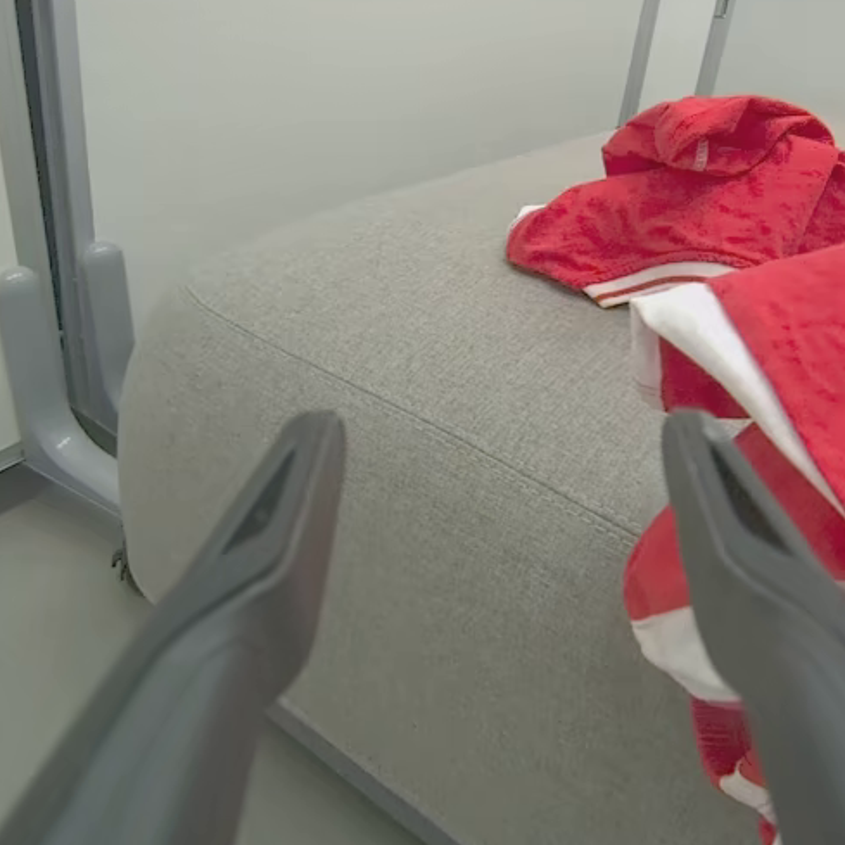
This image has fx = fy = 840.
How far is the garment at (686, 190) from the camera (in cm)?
45.4
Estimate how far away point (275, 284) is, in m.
0.488
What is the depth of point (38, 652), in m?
0.657
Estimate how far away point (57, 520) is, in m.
0.779
